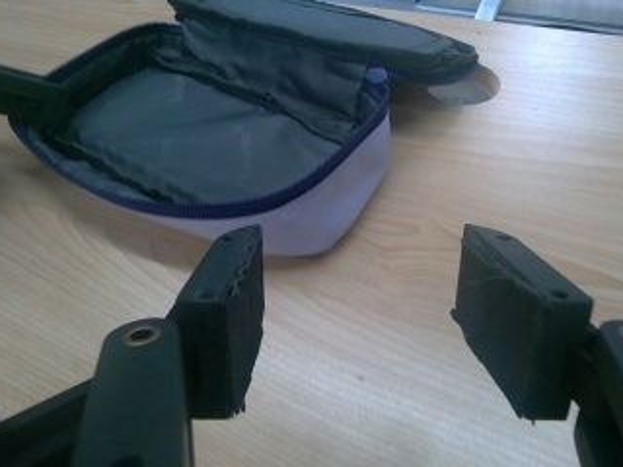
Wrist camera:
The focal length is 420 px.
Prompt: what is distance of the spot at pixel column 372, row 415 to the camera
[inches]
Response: Roughly 6.5 inches from the viewpoint.

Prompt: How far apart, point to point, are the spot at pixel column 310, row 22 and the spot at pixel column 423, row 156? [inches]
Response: The distance is about 4.3 inches.

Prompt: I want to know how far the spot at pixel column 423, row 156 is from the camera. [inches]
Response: The camera is 9.6 inches from the spot at pixel column 423, row 156.

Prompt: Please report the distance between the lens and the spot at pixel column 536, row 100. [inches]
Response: 10.3 inches or so.

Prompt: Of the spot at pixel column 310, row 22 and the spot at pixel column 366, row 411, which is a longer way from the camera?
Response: I'd go with the spot at pixel column 310, row 22.

